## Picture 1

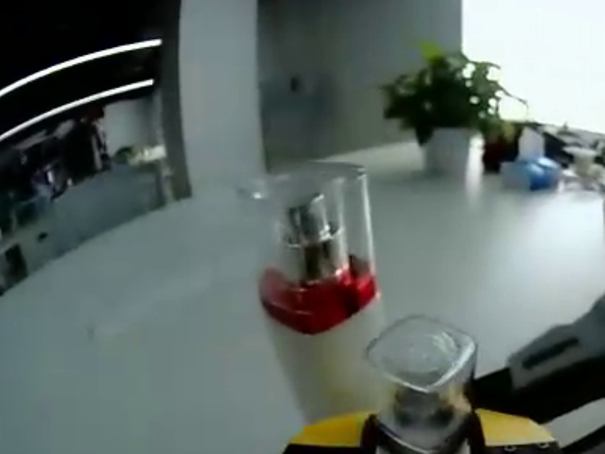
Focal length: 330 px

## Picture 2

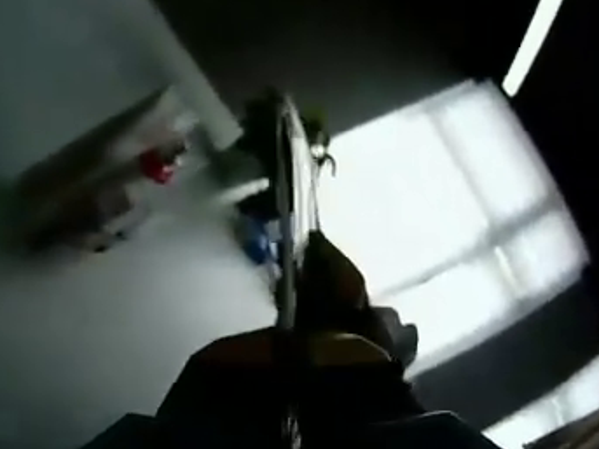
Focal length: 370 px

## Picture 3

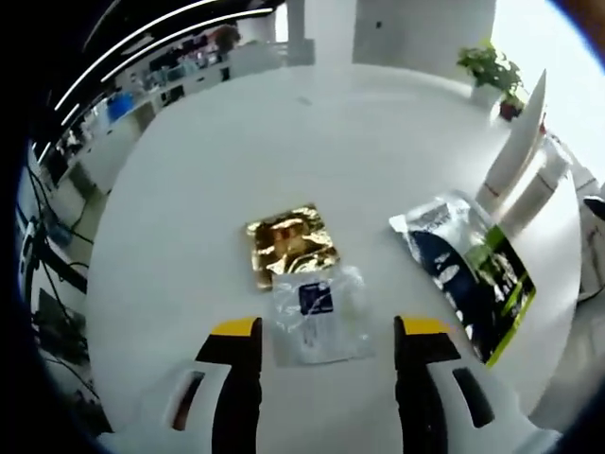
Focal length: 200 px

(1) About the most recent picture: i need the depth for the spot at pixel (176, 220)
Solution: ~17 centimeters
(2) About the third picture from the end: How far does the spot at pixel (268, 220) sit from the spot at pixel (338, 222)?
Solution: ~2 centimeters
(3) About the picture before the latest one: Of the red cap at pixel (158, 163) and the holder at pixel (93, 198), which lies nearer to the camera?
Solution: the holder
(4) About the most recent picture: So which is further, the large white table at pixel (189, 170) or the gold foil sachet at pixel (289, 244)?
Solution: the large white table
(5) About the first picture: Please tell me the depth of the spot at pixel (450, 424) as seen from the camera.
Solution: ~8 centimeters
